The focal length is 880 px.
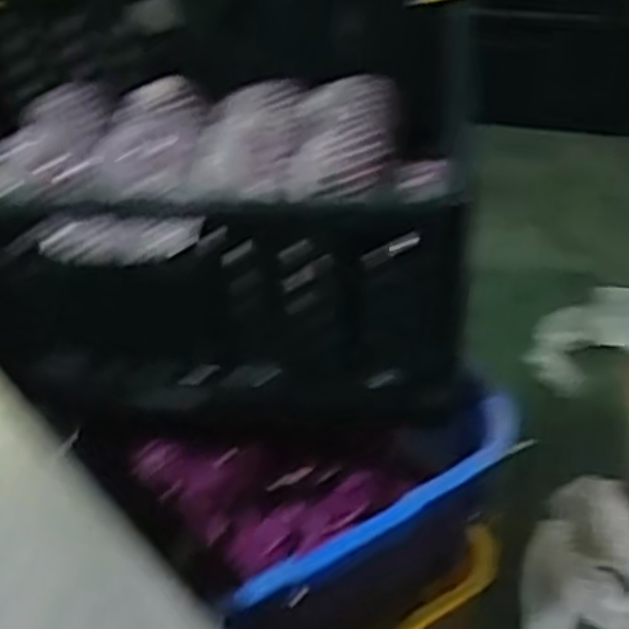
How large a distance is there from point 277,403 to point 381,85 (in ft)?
1.186

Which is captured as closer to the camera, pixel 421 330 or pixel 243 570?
pixel 421 330

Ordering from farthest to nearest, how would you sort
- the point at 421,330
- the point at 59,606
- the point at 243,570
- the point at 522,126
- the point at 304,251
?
the point at 522,126 → the point at 243,570 → the point at 421,330 → the point at 304,251 → the point at 59,606

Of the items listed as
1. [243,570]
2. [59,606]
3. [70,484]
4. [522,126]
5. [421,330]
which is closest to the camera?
[59,606]

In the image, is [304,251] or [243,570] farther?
[243,570]

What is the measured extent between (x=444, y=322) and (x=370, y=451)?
8.41 inches

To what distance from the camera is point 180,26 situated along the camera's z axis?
39.20 inches

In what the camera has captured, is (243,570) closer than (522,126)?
Yes

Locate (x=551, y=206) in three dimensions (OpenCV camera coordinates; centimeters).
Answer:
(49.9, -22.9, 187.9)

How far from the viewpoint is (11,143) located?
1013 millimetres

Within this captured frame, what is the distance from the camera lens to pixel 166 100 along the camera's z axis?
3.269ft

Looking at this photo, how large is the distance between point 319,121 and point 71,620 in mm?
572

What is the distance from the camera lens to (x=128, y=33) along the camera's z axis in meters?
1.013

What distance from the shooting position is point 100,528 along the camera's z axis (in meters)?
0.588

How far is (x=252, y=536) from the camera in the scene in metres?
0.967

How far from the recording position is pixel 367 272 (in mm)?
780

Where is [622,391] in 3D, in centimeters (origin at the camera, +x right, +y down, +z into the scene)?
(56.9, 14.2, 165.8)

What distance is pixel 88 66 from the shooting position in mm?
1067

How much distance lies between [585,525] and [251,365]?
79.8 cm

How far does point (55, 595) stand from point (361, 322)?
0.364m

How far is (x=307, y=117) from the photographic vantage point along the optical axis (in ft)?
3.062

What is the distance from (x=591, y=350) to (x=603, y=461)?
0.210 meters

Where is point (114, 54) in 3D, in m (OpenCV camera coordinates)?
(-0.241, -0.314, 1.046)
